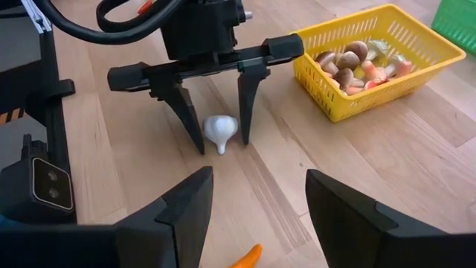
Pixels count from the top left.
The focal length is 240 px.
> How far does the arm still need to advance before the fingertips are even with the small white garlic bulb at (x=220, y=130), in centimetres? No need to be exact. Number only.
13
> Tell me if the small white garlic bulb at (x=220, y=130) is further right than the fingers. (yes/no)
no
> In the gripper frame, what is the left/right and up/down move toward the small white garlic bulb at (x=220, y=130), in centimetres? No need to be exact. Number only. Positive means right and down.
[-3, 2]
